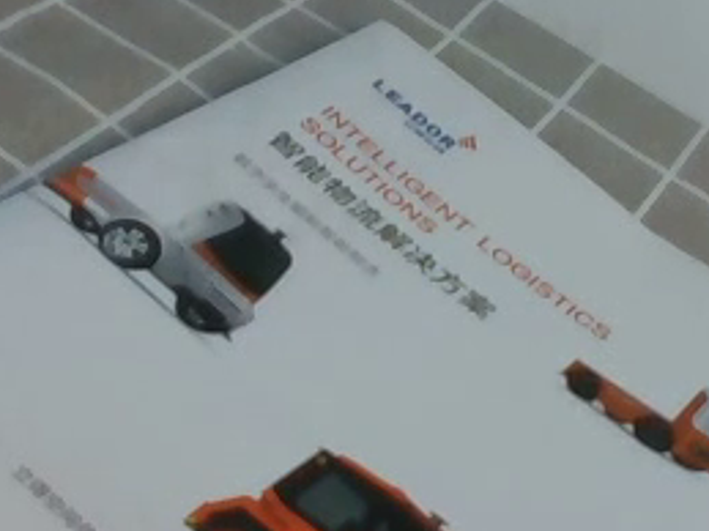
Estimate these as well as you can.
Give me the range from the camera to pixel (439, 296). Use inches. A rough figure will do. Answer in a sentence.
Looking through the camera, pixel (439, 296) is about 19 in away.
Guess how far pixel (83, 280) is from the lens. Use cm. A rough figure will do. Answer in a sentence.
The camera sees pixel (83, 280) at a depth of 43 cm.
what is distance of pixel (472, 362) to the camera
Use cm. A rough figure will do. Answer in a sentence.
Pixel (472, 362) sits 47 cm from the camera.
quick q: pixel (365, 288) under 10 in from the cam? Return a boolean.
False
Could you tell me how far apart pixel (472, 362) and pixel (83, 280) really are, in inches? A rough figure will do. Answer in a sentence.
The vector from pixel (472, 362) to pixel (83, 280) has a length of 4 in.
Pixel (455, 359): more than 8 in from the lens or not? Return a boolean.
True
